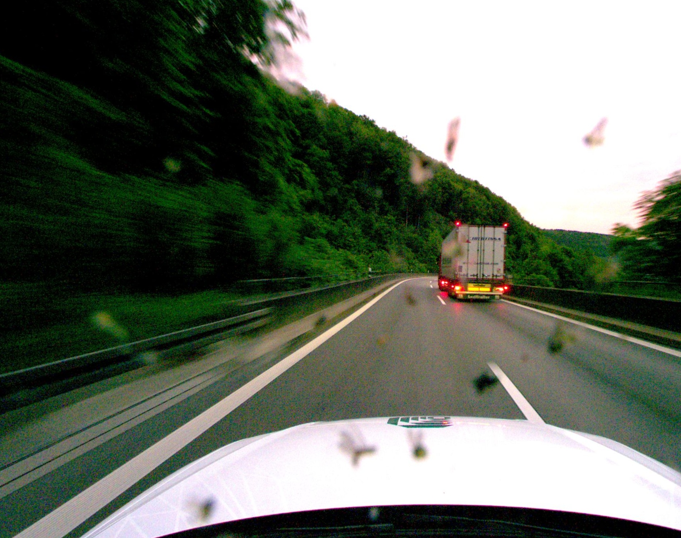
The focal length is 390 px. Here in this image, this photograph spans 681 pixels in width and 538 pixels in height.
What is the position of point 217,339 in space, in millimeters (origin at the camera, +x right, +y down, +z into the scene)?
(-1817, 1074, 6435)

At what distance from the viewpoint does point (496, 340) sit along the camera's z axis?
802 centimetres

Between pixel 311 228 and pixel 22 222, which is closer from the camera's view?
pixel 22 222

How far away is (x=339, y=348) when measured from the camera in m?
7.89

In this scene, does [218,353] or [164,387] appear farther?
[218,353]

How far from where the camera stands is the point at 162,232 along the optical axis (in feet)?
38.0

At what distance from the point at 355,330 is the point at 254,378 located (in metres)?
4.64

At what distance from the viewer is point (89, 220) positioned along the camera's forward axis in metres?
9.73

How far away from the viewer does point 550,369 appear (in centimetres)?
548

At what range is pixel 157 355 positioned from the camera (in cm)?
523

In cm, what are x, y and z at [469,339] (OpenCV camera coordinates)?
(292, 157, 829)

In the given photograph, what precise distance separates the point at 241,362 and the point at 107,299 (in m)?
4.01

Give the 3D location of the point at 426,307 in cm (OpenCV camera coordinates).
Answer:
(363, 161, 1569)

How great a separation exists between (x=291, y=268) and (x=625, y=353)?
19315 millimetres

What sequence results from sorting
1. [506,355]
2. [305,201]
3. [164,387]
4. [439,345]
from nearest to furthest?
[164,387], [506,355], [439,345], [305,201]

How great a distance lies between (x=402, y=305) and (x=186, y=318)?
10.6 meters

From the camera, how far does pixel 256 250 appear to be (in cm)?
1773

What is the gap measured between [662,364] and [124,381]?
7.96 meters

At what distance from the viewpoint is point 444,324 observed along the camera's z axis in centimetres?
1075

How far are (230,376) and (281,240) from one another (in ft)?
40.7

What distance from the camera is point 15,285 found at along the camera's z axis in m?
7.26

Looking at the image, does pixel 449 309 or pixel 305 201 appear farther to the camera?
pixel 305 201

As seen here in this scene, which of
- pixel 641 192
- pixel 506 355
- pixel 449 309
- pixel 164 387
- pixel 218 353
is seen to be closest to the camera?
pixel 164 387
